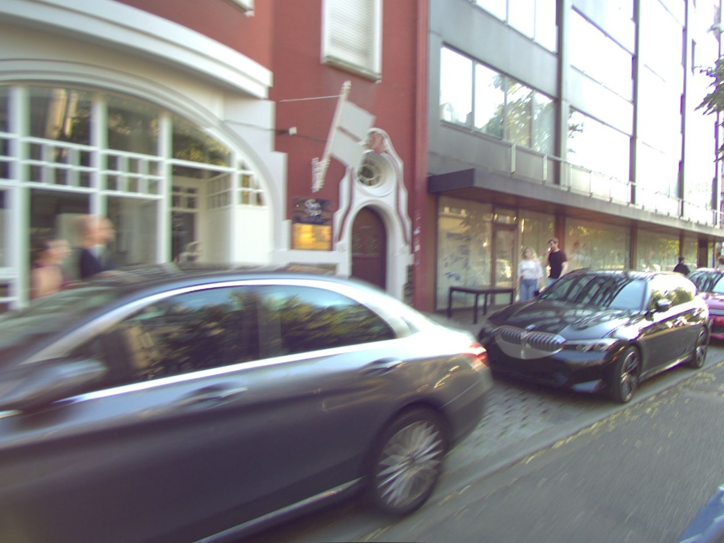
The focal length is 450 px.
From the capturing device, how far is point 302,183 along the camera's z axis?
26.1 feet

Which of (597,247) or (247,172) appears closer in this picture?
(247,172)

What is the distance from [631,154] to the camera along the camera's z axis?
17.6 meters

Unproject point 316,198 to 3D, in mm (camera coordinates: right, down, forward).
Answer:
(-815, -1268, 8142)

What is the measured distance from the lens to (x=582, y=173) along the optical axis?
14.7 m

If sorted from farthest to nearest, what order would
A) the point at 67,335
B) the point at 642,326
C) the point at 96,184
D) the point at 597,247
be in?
the point at 597,247 > the point at 96,184 > the point at 642,326 > the point at 67,335

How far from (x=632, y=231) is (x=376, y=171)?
13335 mm

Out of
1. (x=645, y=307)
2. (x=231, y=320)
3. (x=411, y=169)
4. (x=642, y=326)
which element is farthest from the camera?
(x=411, y=169)

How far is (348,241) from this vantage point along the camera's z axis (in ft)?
28.2

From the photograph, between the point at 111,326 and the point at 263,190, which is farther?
the point at 263,190

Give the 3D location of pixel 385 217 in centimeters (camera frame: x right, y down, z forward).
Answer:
(50, -110, 950)

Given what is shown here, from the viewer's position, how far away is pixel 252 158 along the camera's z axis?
7.42 metres

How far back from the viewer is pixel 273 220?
7.67 meters

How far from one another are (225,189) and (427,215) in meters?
4.56

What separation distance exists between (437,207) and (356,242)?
93.8 inches

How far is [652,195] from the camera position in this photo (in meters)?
18.7

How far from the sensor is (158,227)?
7805 millimetres

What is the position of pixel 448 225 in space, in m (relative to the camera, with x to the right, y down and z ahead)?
(2.07, -1.06, 10.64)

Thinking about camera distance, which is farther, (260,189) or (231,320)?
(260,189)

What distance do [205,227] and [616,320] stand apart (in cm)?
667

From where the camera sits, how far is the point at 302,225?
25.9ft

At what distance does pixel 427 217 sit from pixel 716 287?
6343mm

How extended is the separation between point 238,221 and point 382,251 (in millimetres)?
3339
